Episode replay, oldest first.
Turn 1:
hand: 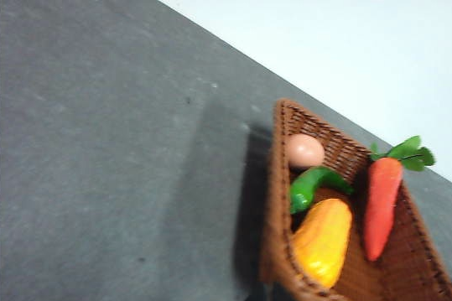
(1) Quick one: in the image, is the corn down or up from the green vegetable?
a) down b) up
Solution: a)
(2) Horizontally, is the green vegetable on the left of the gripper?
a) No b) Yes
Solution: a)
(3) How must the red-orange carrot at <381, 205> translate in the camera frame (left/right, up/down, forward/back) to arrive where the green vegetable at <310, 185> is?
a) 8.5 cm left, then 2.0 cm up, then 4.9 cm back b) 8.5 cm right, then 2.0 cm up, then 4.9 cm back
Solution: a)
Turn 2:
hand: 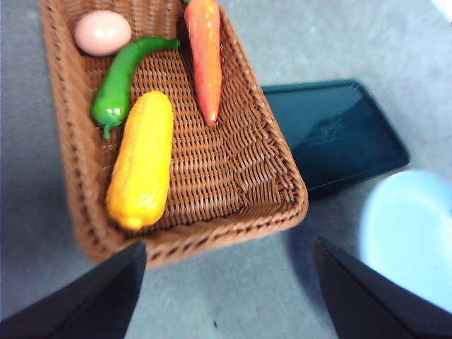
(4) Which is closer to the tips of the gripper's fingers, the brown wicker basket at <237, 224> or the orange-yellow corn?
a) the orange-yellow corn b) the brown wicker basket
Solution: b)
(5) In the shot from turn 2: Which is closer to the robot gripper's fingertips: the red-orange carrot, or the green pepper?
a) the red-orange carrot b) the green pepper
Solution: b)
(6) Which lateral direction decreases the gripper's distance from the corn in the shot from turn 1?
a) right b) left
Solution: a)
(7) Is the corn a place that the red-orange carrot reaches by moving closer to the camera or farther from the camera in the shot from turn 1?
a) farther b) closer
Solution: b)
